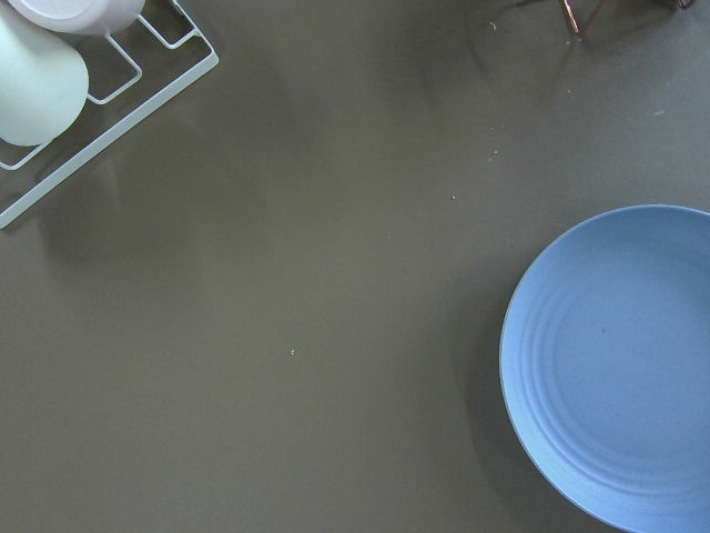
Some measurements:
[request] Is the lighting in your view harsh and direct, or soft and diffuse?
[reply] Soft and diffuse
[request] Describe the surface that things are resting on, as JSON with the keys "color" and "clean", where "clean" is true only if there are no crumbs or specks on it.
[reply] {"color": "grey", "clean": false}
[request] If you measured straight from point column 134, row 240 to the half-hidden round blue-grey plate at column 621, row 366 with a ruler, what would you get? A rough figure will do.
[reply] My estimate is 38 centimeters.
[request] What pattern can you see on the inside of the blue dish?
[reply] Concentric circular ridges
